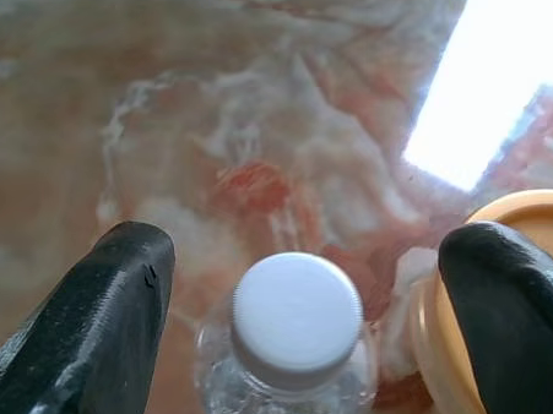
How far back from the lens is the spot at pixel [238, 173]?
It's about 29.5 cm away.
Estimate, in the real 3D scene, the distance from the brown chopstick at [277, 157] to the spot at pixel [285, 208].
This photo doesn't show any brown chopstick.
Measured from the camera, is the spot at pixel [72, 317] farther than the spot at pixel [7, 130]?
No
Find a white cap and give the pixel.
[297, 319]
